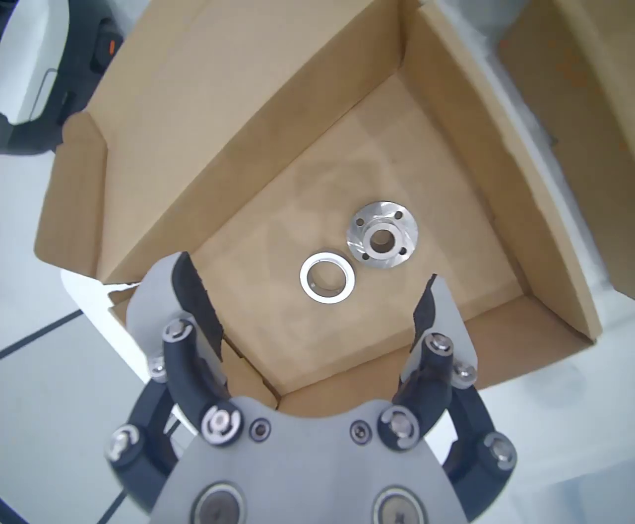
(1) What's farther from the viewpoint: point (504,422) or point (424,254)?
Solution: point (504,422)
(2) what is distance of point (394,46) to the camera
Solution: 0.134 m
(3) Find out if point (77,241) is farther than 0.1 m from the camera
Reply YES or NO.
Solution: YES
(4) What's the depth of point (421,291) in this frame?
Solution: 0.206 m
(5) how far is it point (394,46) to point (316,210)
Solution: 0.119 m
(6) Guess how far point (472,296) is from the lens.
Solution: 0.196 m
